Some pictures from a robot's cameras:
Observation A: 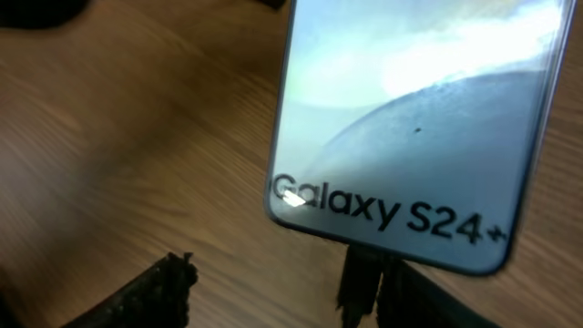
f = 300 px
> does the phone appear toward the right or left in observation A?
right
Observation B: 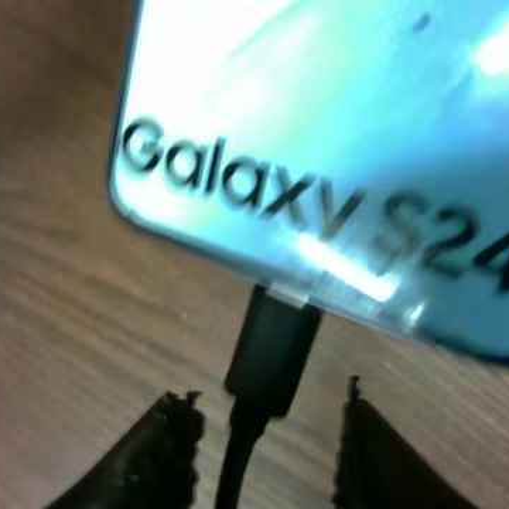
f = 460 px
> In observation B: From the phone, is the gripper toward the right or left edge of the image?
left
